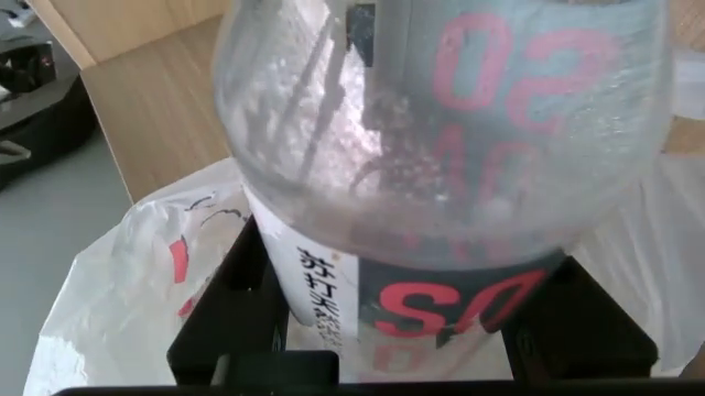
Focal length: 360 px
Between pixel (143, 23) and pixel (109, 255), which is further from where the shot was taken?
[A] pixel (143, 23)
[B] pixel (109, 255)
[A] pixel (143, 23)
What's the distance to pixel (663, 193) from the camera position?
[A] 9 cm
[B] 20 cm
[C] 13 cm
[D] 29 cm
[B] 20 cm
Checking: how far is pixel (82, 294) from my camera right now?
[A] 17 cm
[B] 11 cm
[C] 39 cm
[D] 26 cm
[A] 17 cm
